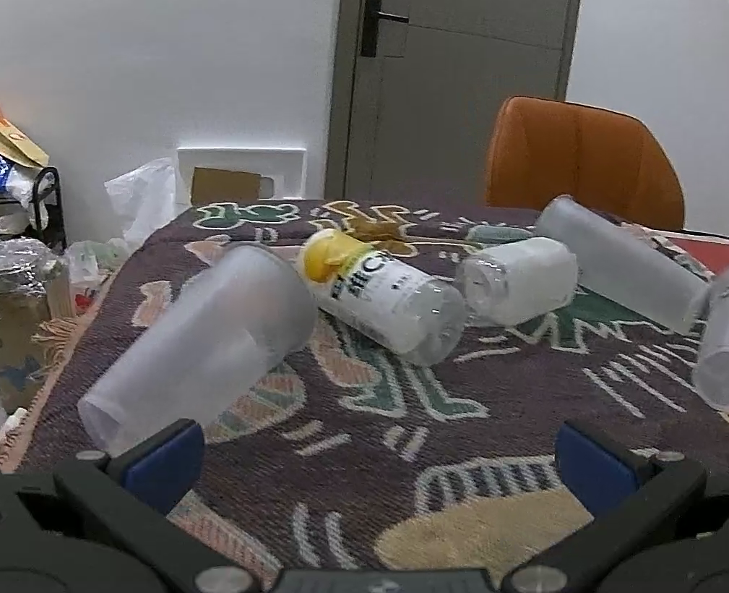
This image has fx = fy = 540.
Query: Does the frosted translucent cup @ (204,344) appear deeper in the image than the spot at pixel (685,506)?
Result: yes
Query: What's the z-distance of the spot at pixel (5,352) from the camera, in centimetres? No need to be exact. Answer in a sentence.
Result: The camera is separated from the spot at pixel (5,352) by 118 cm.
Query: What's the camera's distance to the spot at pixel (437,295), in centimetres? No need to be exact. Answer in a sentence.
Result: From the lens, the spot at pixel (437,295) is about 37 cm away.
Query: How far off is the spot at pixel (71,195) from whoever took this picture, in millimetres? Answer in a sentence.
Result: In camera coordinates, the spot at pixel (71,195) has a depth of 1735 mm.
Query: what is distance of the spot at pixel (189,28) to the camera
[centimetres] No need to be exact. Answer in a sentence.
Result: The spot at pixel (189,28) appears at a camera distance of 156 cm.
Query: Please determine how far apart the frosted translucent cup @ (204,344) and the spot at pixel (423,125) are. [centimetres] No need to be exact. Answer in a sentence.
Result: The real-world distance between the frosted translucent cup @ (204,344) and the spot at pixel (423,125) is approximately 170 cm.
